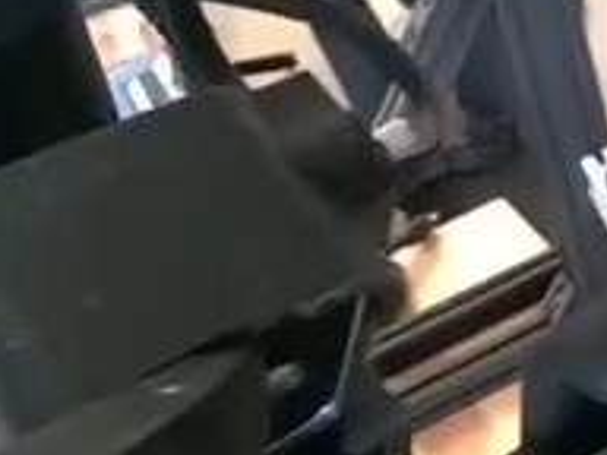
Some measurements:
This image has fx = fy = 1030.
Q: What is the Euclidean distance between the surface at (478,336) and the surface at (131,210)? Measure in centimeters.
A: 49.4 centimeters
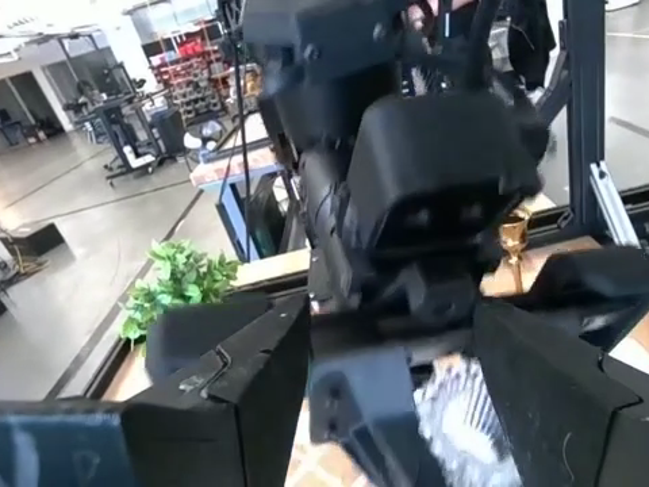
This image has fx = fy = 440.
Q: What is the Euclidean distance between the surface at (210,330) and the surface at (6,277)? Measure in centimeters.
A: 469.4 centimeters
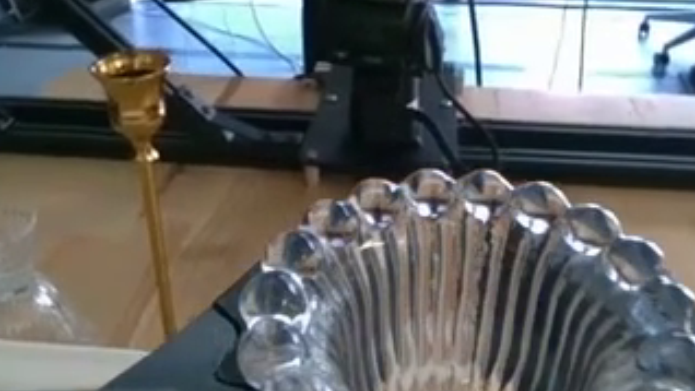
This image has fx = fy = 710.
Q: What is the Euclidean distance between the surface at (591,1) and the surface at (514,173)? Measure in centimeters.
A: 324.9 centimeters
